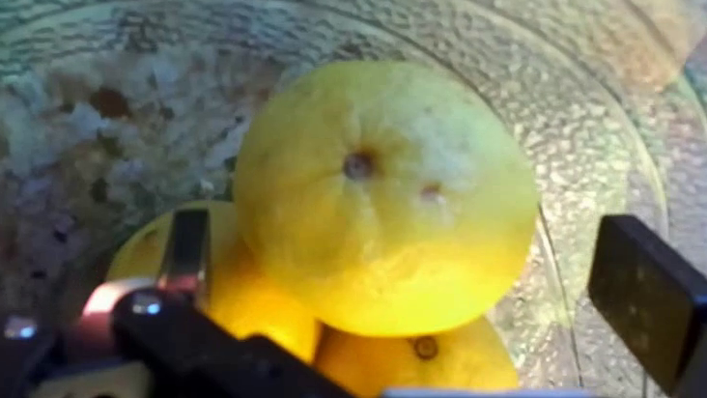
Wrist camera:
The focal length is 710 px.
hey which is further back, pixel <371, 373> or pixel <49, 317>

pixel <49, 317>

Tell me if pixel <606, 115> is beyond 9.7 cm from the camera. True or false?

true

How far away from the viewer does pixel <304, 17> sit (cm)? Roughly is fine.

roughly 16 cm

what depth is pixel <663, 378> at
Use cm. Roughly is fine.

roughly 14 cm

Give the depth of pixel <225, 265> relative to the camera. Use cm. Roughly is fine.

roughly 16 cm

